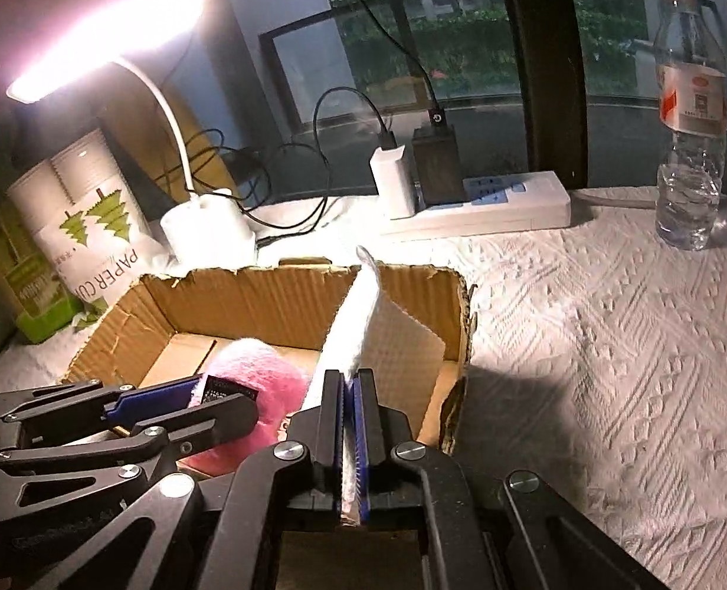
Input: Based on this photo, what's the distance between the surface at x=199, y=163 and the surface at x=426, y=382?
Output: 17.8 inches
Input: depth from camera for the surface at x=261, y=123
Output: 17.5 inches
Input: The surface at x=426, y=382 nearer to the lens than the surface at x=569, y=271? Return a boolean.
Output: true
